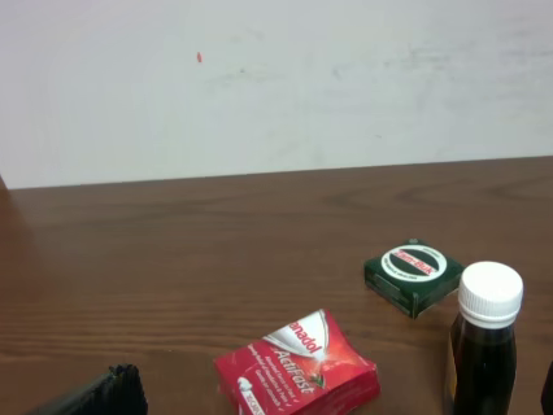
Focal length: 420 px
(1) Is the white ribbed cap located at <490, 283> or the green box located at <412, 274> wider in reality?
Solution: The green box
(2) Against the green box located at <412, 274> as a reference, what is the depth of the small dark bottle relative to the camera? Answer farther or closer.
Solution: Closer
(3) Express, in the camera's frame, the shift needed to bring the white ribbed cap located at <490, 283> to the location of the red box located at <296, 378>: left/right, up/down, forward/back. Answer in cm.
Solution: Left by 10cm; down by 7cm; forward by 6cm
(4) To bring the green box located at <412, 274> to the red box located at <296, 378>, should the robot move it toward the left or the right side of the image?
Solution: Left
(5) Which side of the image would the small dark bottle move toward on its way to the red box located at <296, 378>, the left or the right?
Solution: Left
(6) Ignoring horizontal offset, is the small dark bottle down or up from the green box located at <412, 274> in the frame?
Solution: Down
